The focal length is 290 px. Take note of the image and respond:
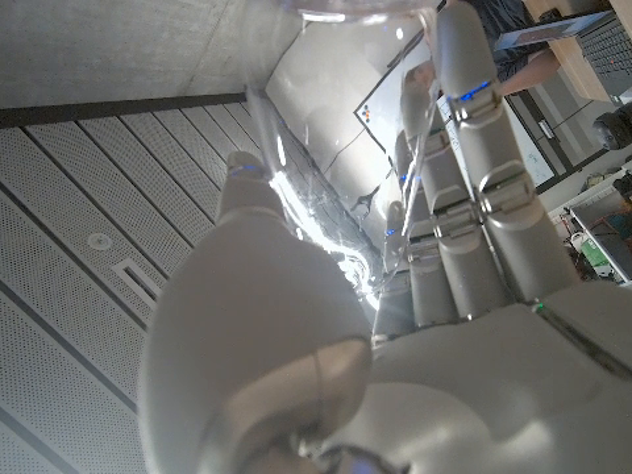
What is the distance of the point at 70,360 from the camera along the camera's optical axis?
1.05 metres

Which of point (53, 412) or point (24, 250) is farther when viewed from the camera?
point (24, 250)

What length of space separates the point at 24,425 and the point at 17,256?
20.05 inches

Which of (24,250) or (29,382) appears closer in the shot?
(29,382)

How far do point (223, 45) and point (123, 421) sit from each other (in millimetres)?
1890

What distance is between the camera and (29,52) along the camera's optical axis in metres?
1.26

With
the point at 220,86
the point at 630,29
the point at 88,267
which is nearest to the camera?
the point at 630,29

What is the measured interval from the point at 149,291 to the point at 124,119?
912 millimetres

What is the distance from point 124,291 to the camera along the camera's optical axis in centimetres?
125.0

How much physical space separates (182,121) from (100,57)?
51.1 cm

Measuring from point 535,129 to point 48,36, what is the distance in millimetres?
2390

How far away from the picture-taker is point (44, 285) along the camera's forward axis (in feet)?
3.68

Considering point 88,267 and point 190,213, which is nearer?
point 88,267

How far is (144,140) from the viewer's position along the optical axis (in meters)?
1.70

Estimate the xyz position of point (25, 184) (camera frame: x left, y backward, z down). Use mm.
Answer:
(1067, -1260, -172)

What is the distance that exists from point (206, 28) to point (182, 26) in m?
0.15

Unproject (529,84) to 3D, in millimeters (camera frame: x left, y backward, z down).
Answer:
(-938, -1190, -611)

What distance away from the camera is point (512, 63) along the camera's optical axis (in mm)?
1201

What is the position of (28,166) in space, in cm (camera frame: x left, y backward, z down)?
(108.8, -129.9, -24.3)

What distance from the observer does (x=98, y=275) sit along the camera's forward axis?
1230 mm

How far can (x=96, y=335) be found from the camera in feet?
3.69

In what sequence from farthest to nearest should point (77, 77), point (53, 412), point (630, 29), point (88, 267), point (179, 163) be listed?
point (179, 163) → point (77, 77) → point (88, 267) → point (53, 412) → point (630, 29)

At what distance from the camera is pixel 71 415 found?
3.199 ft
